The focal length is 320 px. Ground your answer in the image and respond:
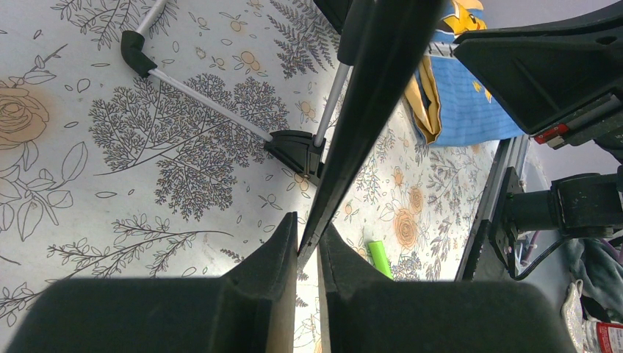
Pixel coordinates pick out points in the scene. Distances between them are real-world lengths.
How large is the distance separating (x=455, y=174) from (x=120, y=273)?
1.330 ft

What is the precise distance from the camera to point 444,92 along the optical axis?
0.410 metres

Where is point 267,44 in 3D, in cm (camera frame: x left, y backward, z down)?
(3.6, -24.8, -10.7)

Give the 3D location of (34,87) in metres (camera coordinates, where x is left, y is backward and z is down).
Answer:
(0.130, -0.146, -0.043)

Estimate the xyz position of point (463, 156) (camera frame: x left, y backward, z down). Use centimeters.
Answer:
(-22.0, -46.1, -3.4)

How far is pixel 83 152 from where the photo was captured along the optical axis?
0.505 feet

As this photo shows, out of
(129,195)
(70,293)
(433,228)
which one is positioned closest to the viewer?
(70,293)

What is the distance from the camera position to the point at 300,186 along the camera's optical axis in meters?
0.244

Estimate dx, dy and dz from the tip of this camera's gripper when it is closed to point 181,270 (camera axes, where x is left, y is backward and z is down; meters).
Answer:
(0.071, -0.025, 0.031)

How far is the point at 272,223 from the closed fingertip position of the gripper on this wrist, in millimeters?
76

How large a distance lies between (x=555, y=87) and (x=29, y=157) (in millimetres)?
299

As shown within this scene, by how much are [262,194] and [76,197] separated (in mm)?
105

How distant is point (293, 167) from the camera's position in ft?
0.775

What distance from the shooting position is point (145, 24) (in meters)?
0.185

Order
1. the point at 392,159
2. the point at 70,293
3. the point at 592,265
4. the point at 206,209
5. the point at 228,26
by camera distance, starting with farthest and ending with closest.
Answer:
the point at 592,265 → the point at 392,159 → the point at 228,26 → the point at 206,209 → the point at 70,293

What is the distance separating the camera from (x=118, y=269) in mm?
155

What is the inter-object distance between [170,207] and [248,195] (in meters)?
0.052

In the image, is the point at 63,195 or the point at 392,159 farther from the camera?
the point at 392,159

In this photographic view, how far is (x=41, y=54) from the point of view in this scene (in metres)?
0.150

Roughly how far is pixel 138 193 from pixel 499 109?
0.631 m

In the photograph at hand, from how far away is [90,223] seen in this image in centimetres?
15.0

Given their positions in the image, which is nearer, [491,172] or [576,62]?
[576,62]

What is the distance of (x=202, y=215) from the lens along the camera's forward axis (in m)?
0.188

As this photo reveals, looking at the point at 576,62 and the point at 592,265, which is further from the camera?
the point at 592,265

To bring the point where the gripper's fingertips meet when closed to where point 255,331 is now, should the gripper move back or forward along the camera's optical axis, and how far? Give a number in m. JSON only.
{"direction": "back", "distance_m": 0.106}

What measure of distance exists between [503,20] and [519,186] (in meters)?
0.339

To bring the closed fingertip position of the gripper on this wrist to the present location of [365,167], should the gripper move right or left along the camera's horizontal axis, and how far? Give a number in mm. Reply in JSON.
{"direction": "right", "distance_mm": 52}
